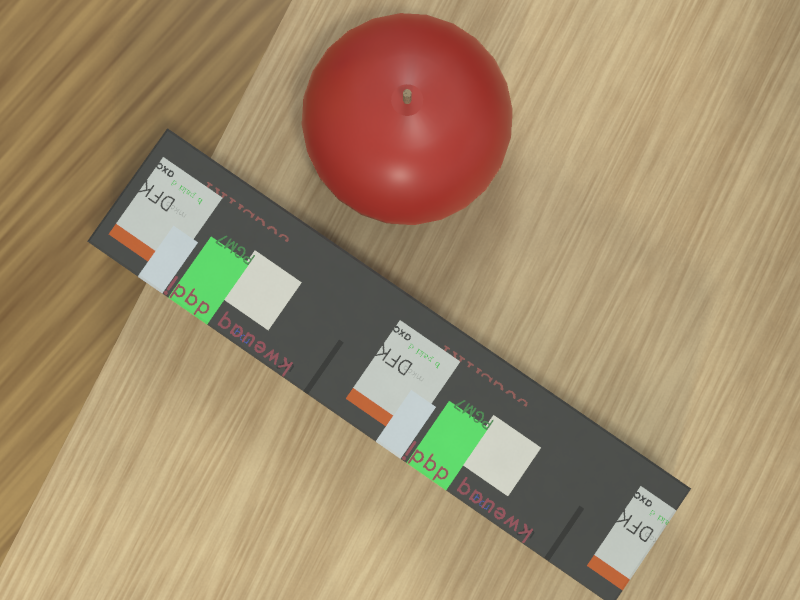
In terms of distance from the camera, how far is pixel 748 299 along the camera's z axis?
1.780 ft

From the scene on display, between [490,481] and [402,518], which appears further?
[402,518]

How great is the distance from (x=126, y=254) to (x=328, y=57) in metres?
0.09

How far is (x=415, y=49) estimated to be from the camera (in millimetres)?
489

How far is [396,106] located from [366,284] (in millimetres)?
59

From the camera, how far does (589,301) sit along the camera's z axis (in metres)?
0.54

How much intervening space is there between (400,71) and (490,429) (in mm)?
116

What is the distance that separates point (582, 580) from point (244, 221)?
0.16 m

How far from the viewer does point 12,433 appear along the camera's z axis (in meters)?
0.54

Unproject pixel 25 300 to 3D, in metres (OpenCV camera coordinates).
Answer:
(-0.129, 0.000, 0.544)

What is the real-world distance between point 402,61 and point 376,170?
3.4cm

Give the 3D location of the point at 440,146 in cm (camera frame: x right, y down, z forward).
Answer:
(1.2, -4.7, 48.7)

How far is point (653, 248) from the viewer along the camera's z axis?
544 mm

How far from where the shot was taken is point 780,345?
1.776ft

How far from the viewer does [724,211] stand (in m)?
0.55

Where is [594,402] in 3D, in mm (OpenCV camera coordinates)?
(66, 35, 540)

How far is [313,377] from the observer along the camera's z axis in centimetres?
50.2

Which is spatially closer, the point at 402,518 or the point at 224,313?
the point at 224,313

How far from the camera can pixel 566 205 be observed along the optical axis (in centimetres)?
54.5

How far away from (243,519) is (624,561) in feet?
0.43

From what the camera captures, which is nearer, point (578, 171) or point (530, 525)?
point (530, 525)
